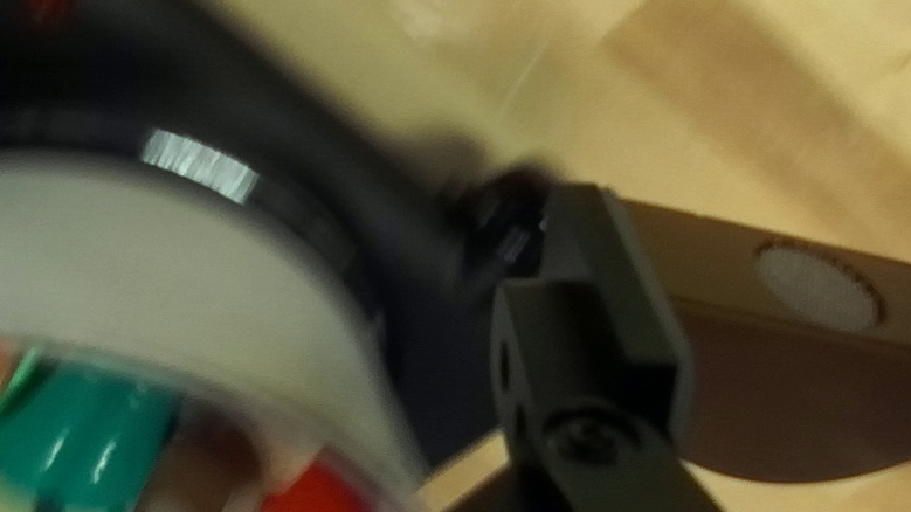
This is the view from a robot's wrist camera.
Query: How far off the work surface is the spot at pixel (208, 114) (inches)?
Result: 2.3
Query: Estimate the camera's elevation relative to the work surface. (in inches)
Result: 12.3
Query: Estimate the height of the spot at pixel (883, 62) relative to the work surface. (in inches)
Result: 0.0
